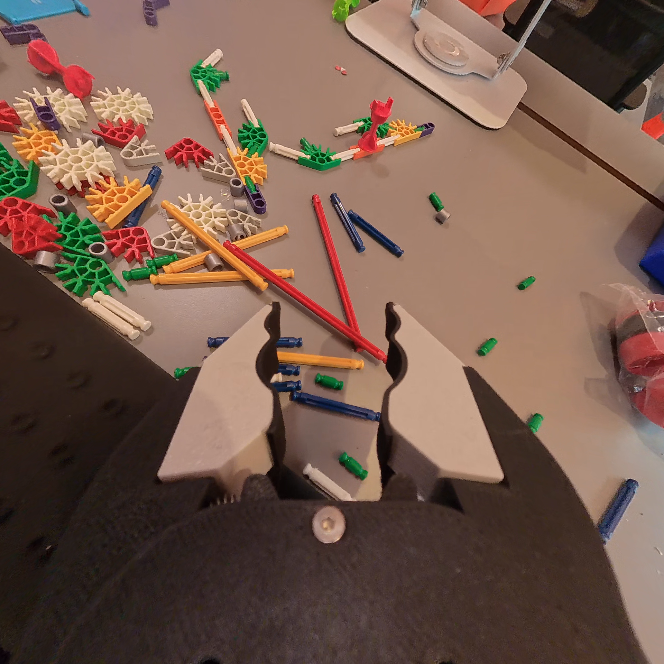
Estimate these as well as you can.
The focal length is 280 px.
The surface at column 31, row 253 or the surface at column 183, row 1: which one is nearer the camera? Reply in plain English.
That would be the surface at column 31, row 253.

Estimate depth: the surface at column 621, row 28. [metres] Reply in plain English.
That's 0.819 metres.

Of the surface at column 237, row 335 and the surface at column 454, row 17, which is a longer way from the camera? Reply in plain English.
The surface at column 454, row 17, it's more distant.

